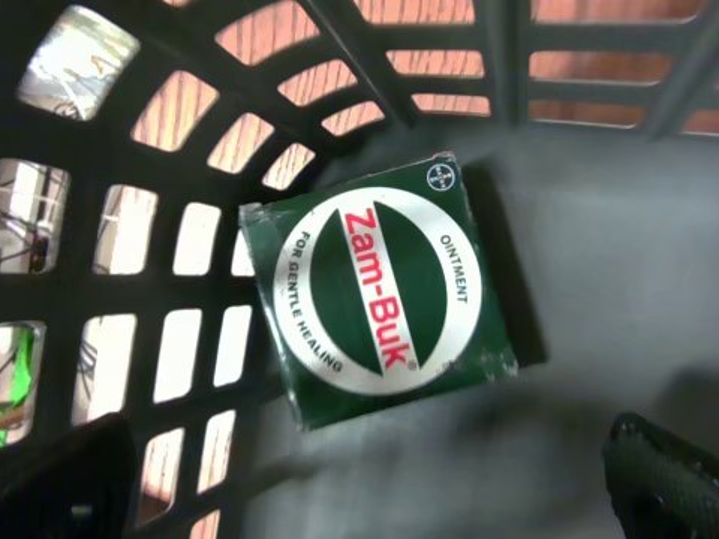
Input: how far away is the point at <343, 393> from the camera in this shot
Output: 12.7 cm
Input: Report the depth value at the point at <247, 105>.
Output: 11.8 cm
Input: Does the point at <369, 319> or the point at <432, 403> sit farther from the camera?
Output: The point at <432, 403>
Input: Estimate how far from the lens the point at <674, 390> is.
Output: 13.4 cm
